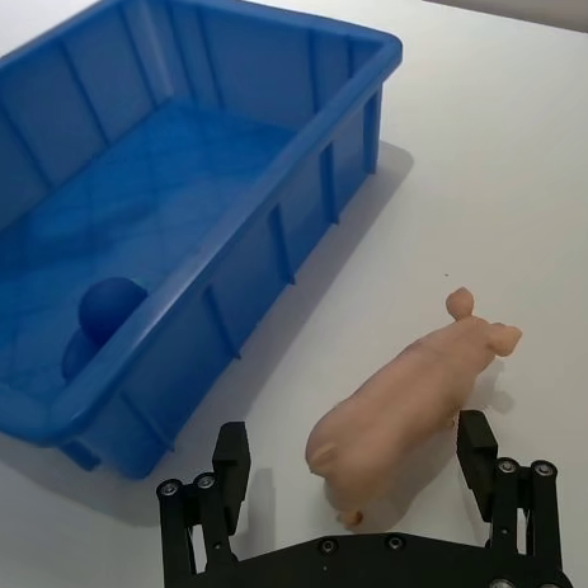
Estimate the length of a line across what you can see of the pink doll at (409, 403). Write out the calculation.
Actual span ≈ 2.8 cm
Edge pixels: (377, 371), (438, 432)
Apparent span = √((438 - 377)² + (432 - 371)²) = 86 px
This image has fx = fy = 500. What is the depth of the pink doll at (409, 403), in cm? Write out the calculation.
Distance = focal length × actual span / apparent span = 500 × 2.8 / 86 = 16.3 cm
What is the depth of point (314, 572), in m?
0.104
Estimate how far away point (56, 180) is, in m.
0.288
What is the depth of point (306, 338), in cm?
23.1
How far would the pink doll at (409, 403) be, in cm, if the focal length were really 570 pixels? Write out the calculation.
Distance = focal length × actual span / apparent span = 570 × 2.8 / 86 = 18.6 cm
